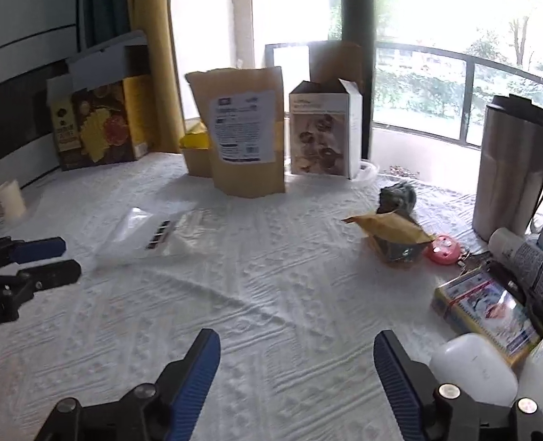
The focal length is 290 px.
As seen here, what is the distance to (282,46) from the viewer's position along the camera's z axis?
6.806 ft

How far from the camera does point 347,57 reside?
1.325ft

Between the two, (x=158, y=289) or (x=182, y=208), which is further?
(x=182, y=208)

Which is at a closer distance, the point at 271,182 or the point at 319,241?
the point at 319,241

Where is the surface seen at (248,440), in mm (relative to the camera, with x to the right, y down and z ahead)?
(-16, 123, 129)

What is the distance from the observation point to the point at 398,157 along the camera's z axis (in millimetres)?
1736

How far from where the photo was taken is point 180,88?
695 mm

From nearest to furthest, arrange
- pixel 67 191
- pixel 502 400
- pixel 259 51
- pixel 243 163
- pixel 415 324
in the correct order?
pixel 502 400 < pixel 415 324 < pixel 243 163 < pixel 67 191 < pixel 259 51

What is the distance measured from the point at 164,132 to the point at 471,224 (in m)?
0.722

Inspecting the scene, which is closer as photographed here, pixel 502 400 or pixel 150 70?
pixel 502 400

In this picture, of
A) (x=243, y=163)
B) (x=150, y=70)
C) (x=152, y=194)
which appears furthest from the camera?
(x=150, y=70)

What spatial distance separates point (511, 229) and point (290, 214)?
0.880 ft

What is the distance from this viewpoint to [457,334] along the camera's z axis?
17.0cm

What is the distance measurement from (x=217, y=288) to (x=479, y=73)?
2100mm

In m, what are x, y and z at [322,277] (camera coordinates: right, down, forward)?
(0.045, 0.050, 0.249)

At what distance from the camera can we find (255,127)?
37.4 cm

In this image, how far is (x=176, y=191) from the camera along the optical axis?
465mm

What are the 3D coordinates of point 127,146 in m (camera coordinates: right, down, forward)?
(-0.368, -0.196, 0.656)

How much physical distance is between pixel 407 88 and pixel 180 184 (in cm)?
189.0

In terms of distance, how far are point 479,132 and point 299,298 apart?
81.39 inches

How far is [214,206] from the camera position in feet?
1.305

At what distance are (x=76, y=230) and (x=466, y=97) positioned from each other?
2147mm

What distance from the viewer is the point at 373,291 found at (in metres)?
0.226
